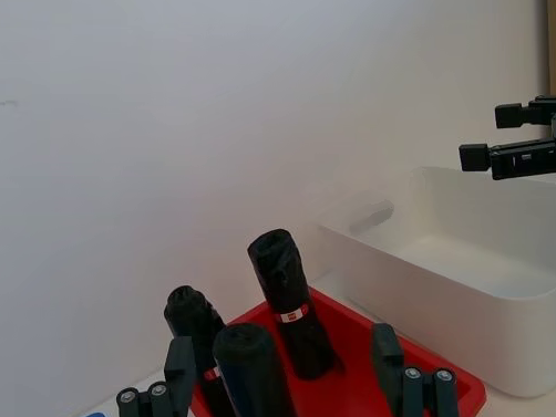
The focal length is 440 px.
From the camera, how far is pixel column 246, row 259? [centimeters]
58.1 cm.

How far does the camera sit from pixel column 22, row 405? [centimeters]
47.0 cm.

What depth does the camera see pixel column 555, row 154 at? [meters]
0.273 m.

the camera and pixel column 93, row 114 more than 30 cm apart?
Yes.

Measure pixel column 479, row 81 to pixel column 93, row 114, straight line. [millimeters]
621 mm.

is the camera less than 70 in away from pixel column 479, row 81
Yes.

